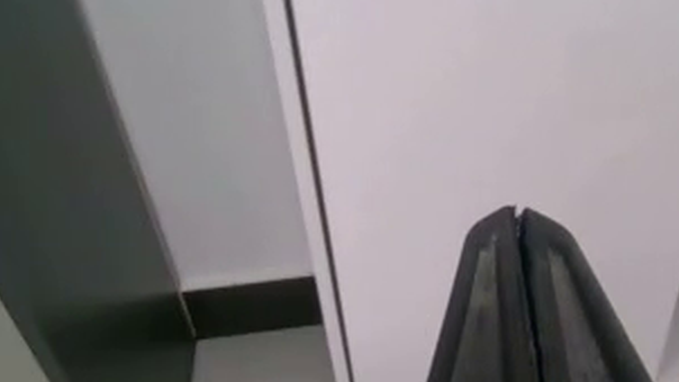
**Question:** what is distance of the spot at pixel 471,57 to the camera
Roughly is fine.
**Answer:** Approximately 36 centimetres.

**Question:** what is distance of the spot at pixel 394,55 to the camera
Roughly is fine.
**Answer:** Approximately 35 centimetres.

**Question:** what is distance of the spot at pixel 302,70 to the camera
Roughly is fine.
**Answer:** Approximately 36 centimetres.

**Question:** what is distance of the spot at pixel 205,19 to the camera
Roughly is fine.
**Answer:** Approximately 61 centimetres.

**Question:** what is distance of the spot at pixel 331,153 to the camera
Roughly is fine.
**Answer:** Approximately 39 centimetres.

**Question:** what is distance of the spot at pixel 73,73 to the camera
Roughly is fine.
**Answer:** Approximately 56 centimetres.

